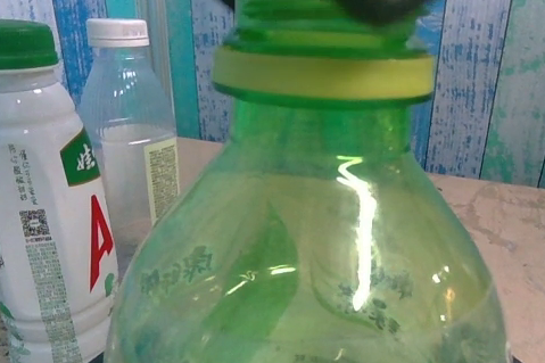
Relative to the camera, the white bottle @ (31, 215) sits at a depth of 0.211 meters.
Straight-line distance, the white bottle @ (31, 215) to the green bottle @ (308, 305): 0.203 meters.
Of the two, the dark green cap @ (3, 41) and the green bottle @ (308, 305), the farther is the dark green cap.
